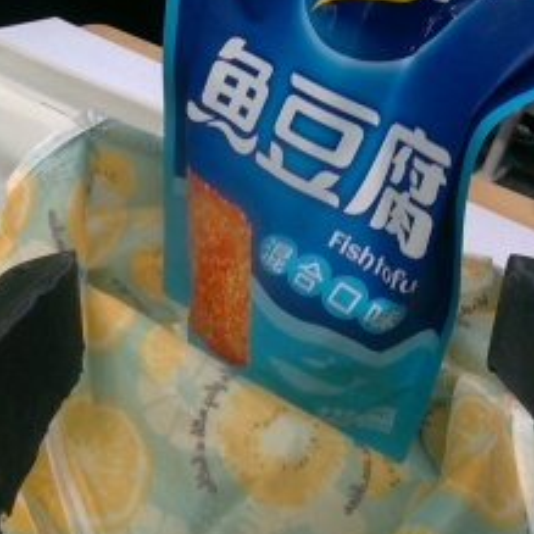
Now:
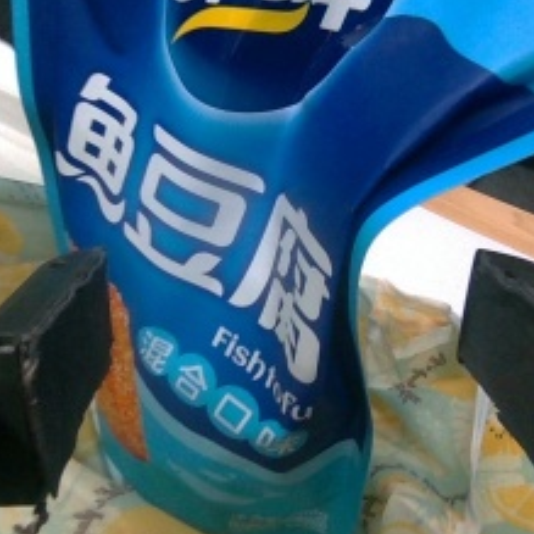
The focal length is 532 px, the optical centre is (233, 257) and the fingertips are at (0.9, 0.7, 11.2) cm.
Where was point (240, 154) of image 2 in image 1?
[364, 94]
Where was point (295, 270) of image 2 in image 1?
[412, 173]
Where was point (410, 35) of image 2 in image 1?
[508, 1]
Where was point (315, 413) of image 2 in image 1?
[418, 287]
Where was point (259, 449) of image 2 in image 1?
[365, 326]
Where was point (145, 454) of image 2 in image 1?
[245, 358]
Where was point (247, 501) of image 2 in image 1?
[336, 390]
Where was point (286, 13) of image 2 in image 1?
out of view
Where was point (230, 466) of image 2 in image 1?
[332, 350]
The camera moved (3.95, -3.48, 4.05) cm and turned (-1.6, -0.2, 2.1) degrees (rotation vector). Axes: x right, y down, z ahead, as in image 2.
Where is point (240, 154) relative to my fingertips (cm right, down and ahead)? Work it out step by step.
Same point in image 1: (364, 94)
Lens distortion: small
Without the rotation = (364, 94) rotated by (1.6, 0.2, -2.1) degrees = (361, 73)
Parallax in x = 361 - 240 = 121 px
Pixels from centre = 361 - 233 = 128 px
Depth = (focal length × move right - pixels from centre × move ahead) / parallax = (532 × 3.95 - 128 × 4.05) / 121 = (2101.4 - 518.4) / 121 = 1583 / 121 = 13.1 cm
Right of the camera = (x - centre x) × depth / focal length = (240 - 233) × 13.1 / 532 = 0.2 cm
Down from the camera = (y - centre y) × depth / focal length = (154 - 257) × 13.1 / 532 = -2.5 cm
Offset = (right, down, depth) - fingertips = (0.2, -2.5, 13.1) - (0.9, 0.7, 11.2) = (-0.7, -3.2, 1.9) cm
Would the fingertips close on that exact spot? no
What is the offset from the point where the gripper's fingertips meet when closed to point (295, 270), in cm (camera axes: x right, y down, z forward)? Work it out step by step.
Same point in image 1: (412, 173)
Lens distortion: small
Without the rotation = (412, 173) rotated by (1.6, 0.2, -2.1) degrees = (411, 151)
Parallax in y = 151 - 270 = -119 px
Pixels from centre = 151 - 257 = -106 px
Depth = (focal length × move down - pixels from centre × move ahead) / parallax = (532 × (-3.48) - (-106) × 4.05) / (-119) = (-1851.36 - (-429.3)) / (-119) = -1422.06 / (-119) = 12.0 cm
Right of the camera = (x - centre x) × depth / focal length = (295 - 233) × 12.0 / 532 = 1.4 cm
Down from the camera = (y - centre y) × depth / focal length = (270 - 257) × 12.0 / 532 = 0.3 cm
Offset = (right, down, depth) - fingertips = (1.4, 0.3, 12.0) - (0.9, 0.7, 11.2) = (0.5, -0.4, 0.8) cm
Would the fingertips close on that exact spot? maybe
